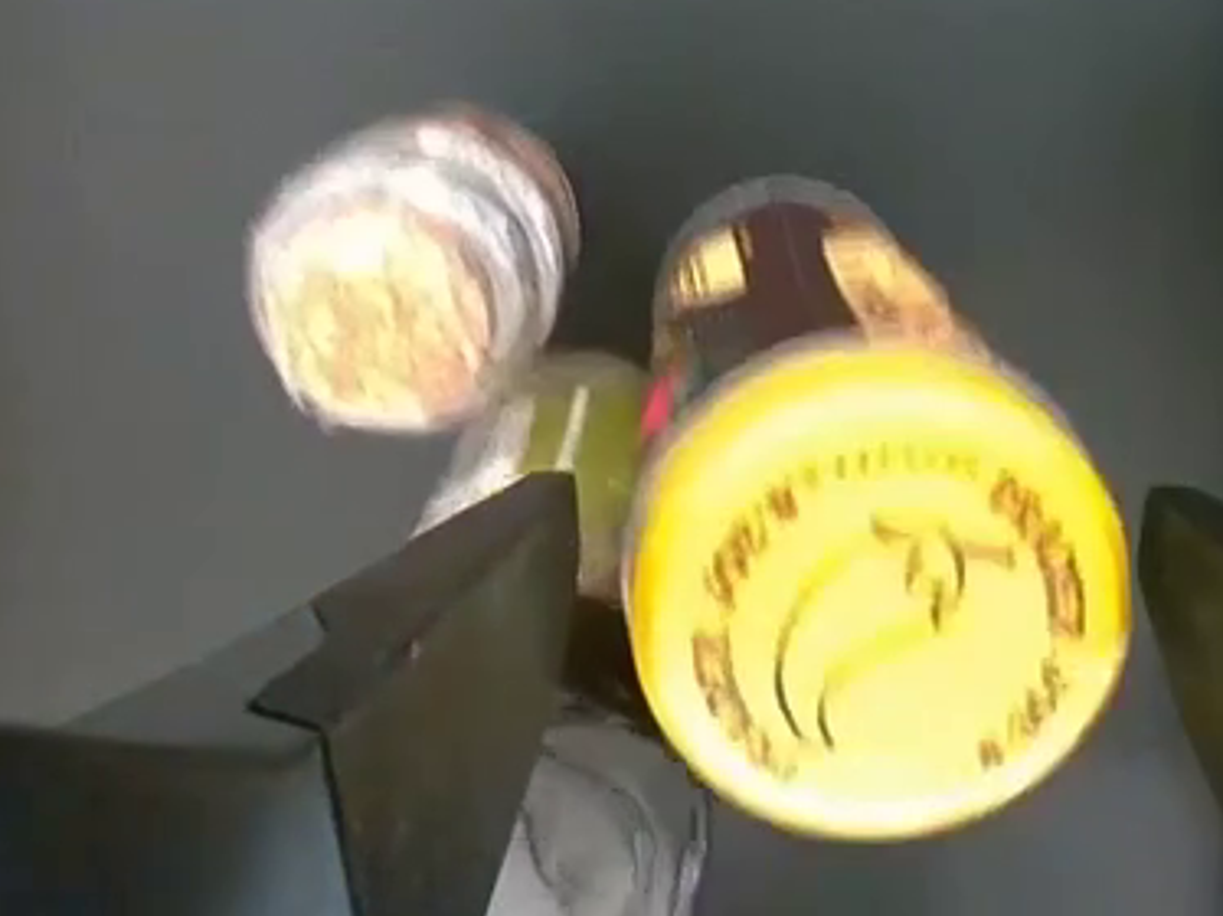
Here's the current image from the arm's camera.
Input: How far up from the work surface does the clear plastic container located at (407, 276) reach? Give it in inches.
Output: I'd say 2.3 in.
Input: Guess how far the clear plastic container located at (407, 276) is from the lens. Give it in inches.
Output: That's 5.5 in.
